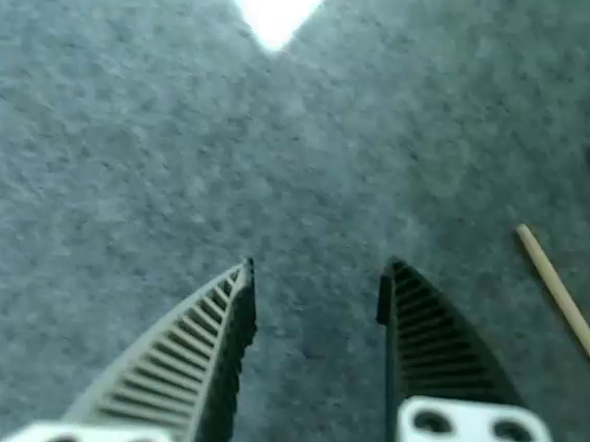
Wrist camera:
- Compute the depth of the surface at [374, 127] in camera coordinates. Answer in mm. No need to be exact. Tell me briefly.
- The estimated depth of the surface at [374, 127] from the camera is 176 mm.
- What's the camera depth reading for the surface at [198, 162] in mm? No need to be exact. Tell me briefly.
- The depth of the surface at [198, 162] is 167 mm.
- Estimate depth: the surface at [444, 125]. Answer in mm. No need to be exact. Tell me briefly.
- Looking through the camera, the surface at [444, 125] is about 181 mm away.
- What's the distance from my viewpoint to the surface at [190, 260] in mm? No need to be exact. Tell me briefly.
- The surface at [190, 260] has a depth from the camera of 166 mm.
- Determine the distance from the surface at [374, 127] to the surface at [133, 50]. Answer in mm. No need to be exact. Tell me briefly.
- Between the surface at [374, 127] and the surface at [133, 50], the distance is 90 mm.
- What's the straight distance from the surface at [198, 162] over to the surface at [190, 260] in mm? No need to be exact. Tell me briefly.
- Measured point to point, the surface at [198, 162] and the surface at [190, 260] are 35 mm apart.
